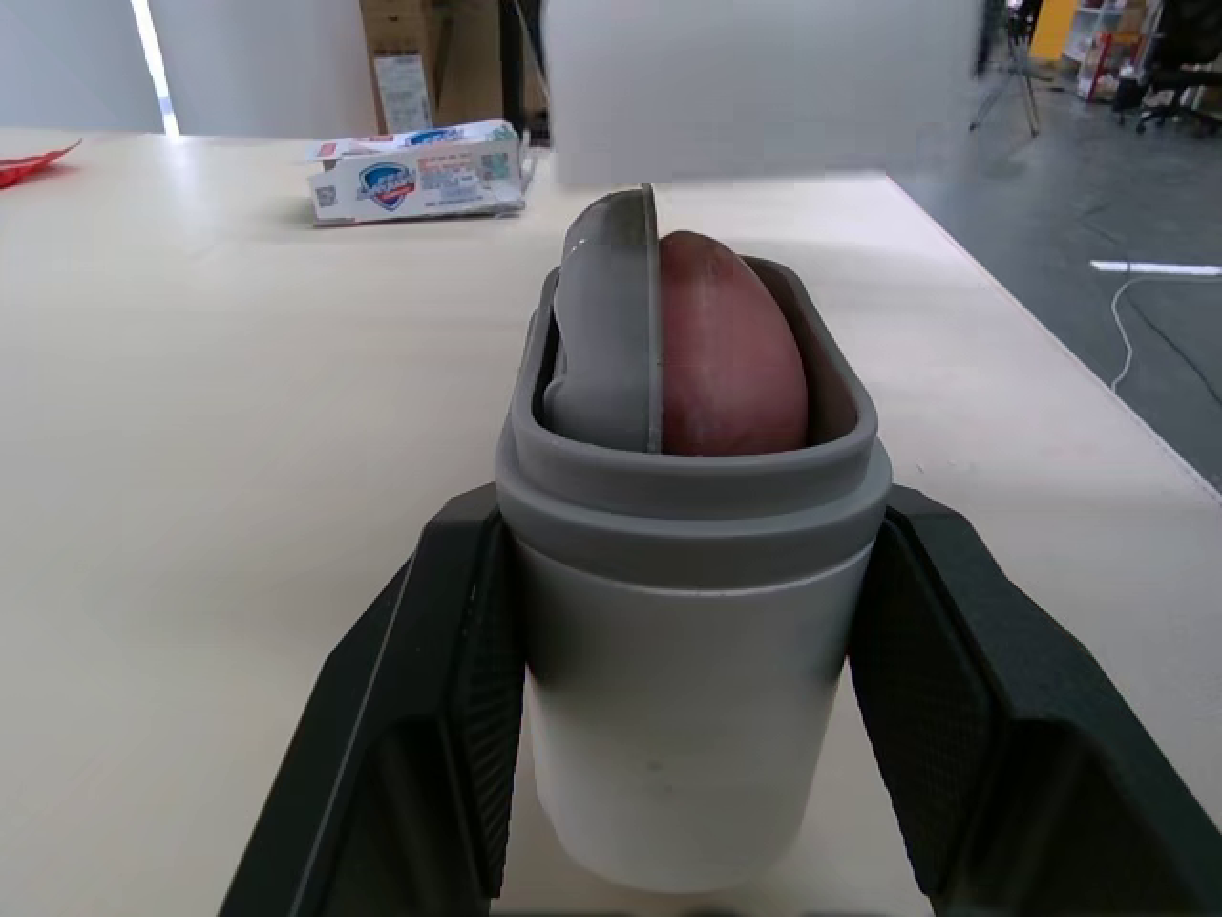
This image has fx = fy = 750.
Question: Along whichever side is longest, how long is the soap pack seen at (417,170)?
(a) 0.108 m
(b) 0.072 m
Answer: (a) 0.108 m

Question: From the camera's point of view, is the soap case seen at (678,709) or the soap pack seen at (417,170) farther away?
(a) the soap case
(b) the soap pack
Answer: (b) the soap pack

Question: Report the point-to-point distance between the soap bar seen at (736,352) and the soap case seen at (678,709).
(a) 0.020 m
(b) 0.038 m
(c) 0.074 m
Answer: (b) 0.038 m

